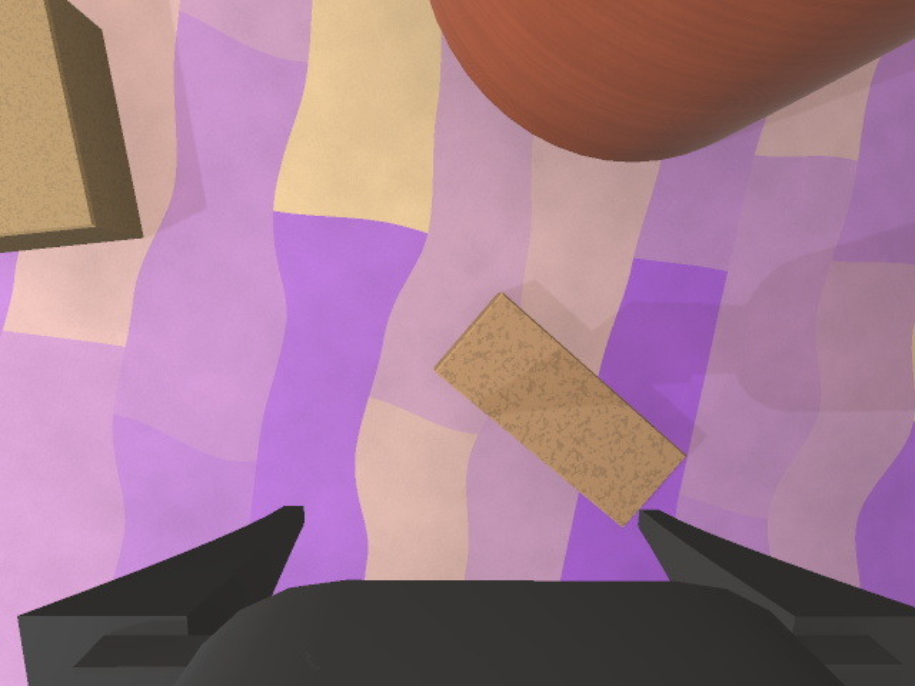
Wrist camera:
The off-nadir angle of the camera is 7 deg.
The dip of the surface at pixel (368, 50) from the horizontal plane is 0 deg.
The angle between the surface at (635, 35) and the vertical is 1 deg.
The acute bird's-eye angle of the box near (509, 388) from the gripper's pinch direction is 39 deg.
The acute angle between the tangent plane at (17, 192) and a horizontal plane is 0 deg.
